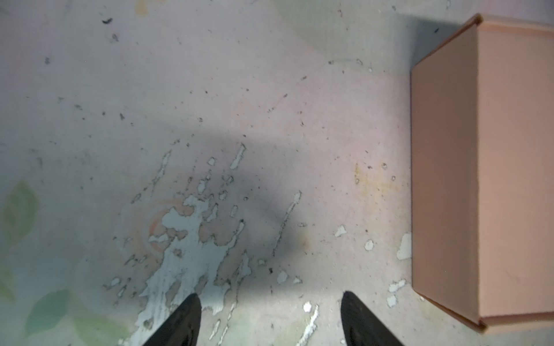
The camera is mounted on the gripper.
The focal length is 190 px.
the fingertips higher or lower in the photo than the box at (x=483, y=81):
Lower
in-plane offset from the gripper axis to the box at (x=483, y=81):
Right 116 millimetres and up 89 millimetres
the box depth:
104 millimetres
